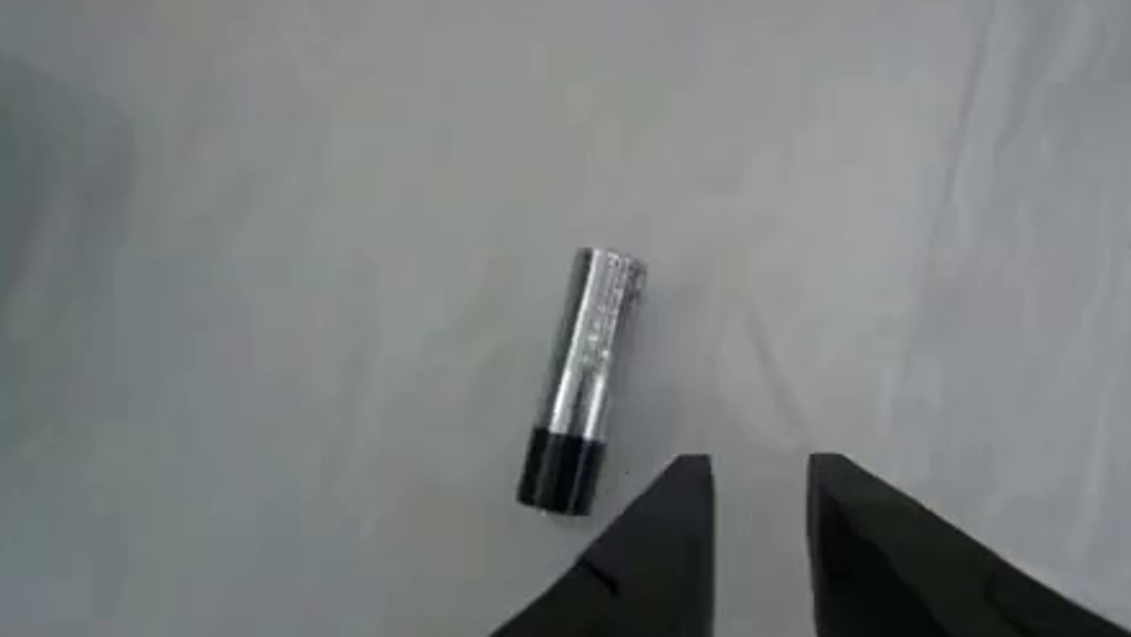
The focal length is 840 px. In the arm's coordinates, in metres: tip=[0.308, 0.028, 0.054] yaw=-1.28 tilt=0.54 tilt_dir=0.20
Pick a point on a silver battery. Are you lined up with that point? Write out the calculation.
Silver battery: pixel (580, 380)
Going straight down, the gripper lands at: (715, 499)
Offset right in the image ≈ -0.025 m
Offset up in the image ≈ 0.021 m
Image right, in the arm's axes = (cos(yaw), sin(yaw)) = (cos(-1.28), sin(-1.28)) = (0.287, -0.958)
Image up, in the arm's axes = (-sin(yaw), cos(yaw)) = (0.958, 0.287)
Move = offset right · image right + offset up · image up = -0.025 · (0.287, -0.958) + 0.021 · (0.958, 0.287) = (0.013, 0.030) m
New position = tip + move = (0.308, 0.028) + (0.013, 0.030) = (0.321, 0.058) m
Length of the move = √(0.013² + 0.030²) = 0.033 m
Lined up (within 0.02 m)? 0.033 ≥ 0.02, so no
